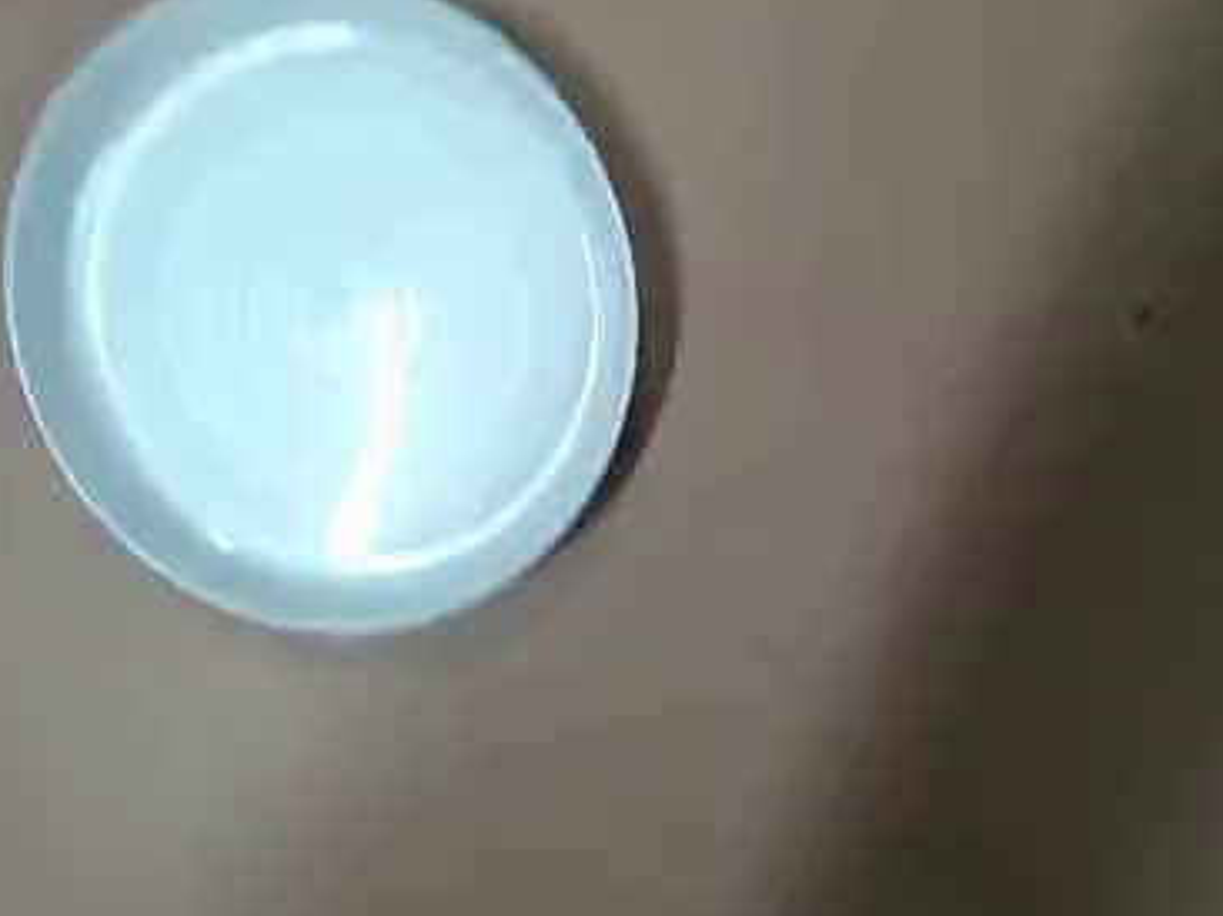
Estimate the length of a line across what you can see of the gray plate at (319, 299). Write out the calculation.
Actual size: about 18.5 cm
Opposite edges: (5, 300), (639, 300)
Apparent size = 639 - 5 = 634 px
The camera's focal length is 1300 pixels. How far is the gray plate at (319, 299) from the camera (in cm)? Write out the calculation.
Depth = focal length * actual size / apparent size = 1300 * 18.5 / 634 = 37.9 cm
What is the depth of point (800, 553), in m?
0.395
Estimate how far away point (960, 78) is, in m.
0.362
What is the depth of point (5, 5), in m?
0.372
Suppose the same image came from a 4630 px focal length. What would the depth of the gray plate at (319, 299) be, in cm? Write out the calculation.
Depth = focal length * actual size / apparent size = 4630 * 18.5 / 634 = 135.1 cm
